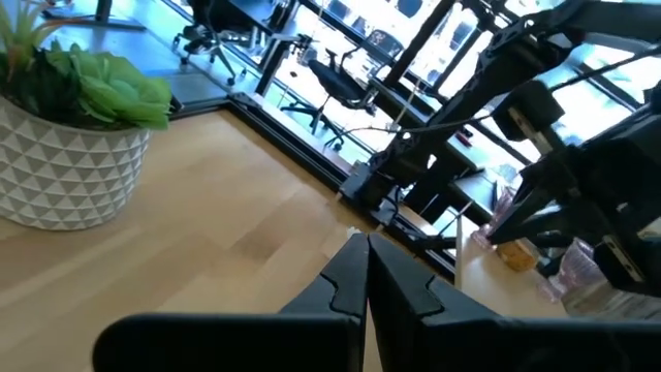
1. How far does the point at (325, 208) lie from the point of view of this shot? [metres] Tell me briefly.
The point at (325, 208) appears at a camera distance of 0.642 metres.
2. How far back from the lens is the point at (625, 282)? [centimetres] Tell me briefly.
The point at (625, 282) sits 27.0 centimetres from the camera.
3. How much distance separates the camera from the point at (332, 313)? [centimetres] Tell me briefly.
Along the camera's viewing axis, the point at (332, 313) is 5.8 centimetres out.
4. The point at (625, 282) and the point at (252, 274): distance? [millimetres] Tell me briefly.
The distance of the point at (625, 282) from the point at (252, 274) is about 377 millimetres.
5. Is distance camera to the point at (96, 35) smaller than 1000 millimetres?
No
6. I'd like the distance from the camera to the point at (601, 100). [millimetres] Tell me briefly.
Measured from the camera, the point at (601, 100) is 2856 millimetres away.
